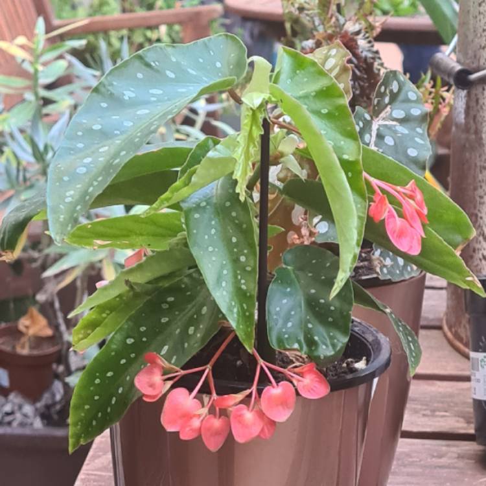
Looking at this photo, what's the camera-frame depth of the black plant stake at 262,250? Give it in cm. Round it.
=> Around 75 centimeters
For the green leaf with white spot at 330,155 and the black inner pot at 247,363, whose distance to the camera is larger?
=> The black inner pot
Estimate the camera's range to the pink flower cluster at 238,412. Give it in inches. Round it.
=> Around 28 inches
